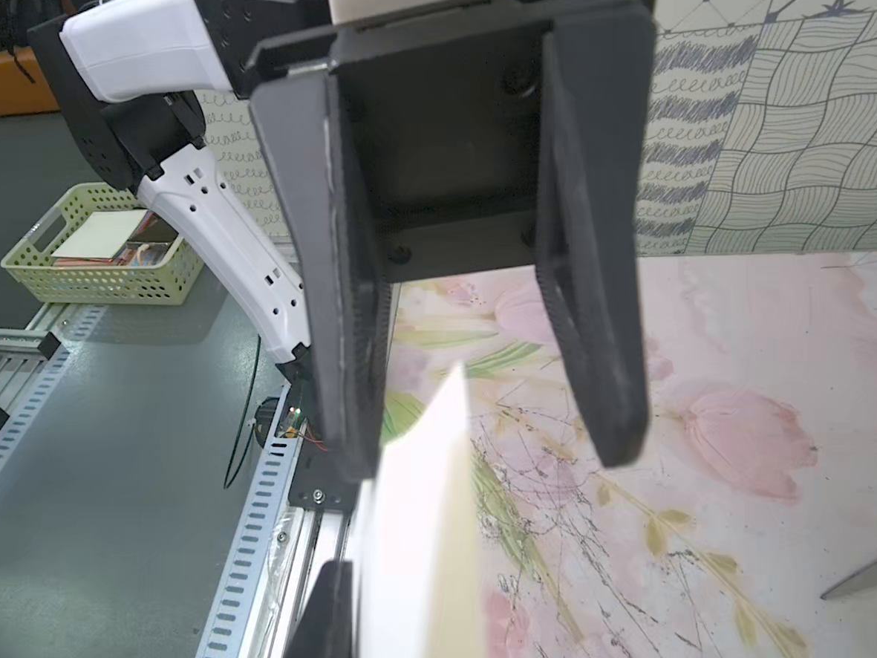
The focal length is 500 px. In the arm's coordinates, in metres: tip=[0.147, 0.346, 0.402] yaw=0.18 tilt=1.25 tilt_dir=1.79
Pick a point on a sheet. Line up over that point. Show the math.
Sheet: at (422, 555)
Where the gripper would land: (371, 581)
Offset right in the picture ~ 0.010 m
Offset up in the picture ~ -0.005 m (measured in the arm's xy plane; from this camera angle, the point appears above the landing spot)
Picture right, in the arm's axes = (cos(yaw), sin(yaw)) = (cos(0.18), sin(0.18)) = (0.984, 0.179)
Picture up, in the arm's axes = (-sin(yaw), cos(yaw)) = (-0.179, 0.984)
Move = offset right * picture right + offset up * picture up = 0.010 * (0.984, 0.179) + (-0.005) * (-0.179, 0.984) = (0.011, -0.003) m
Goal = tip + move = (0.147, 0.346) + (0.011, -0.003) = (0.158, 0.343) m
Length of the move = sqrt(0.011**2 + (-0.003)**2) = 0.011 m
Lined up before the move (within 0.02 m)? 0.011 < 0.02, so yes
